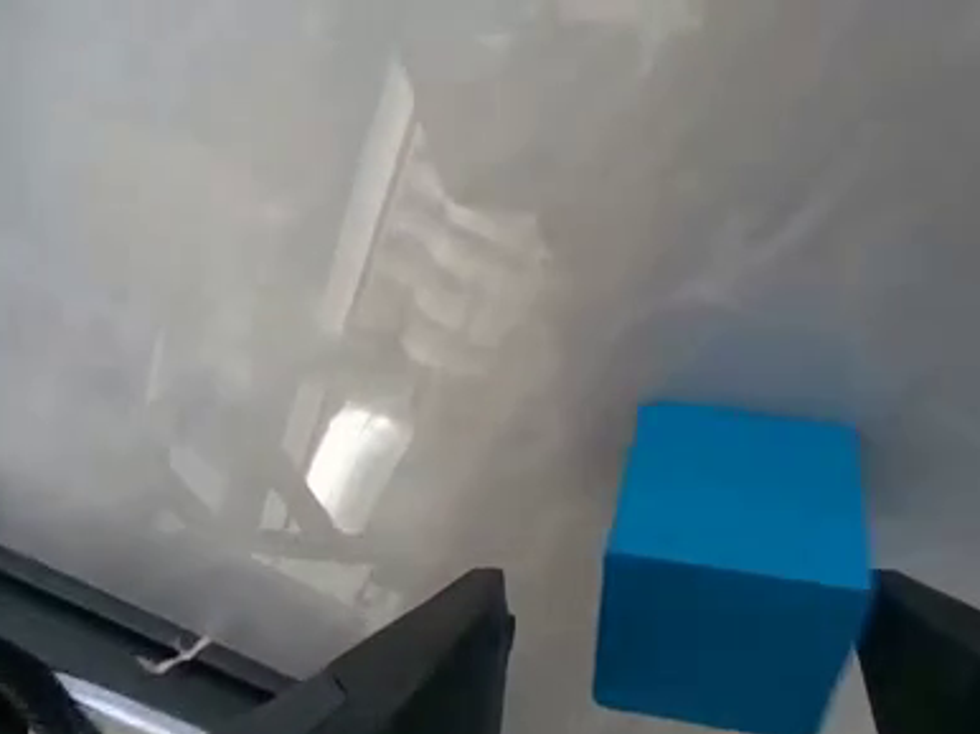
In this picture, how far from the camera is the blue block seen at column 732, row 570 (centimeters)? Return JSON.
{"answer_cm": 8.7}
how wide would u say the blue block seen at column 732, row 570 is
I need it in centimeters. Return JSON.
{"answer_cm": 2.7}
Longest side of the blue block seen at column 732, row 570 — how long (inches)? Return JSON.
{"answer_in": 1.6}
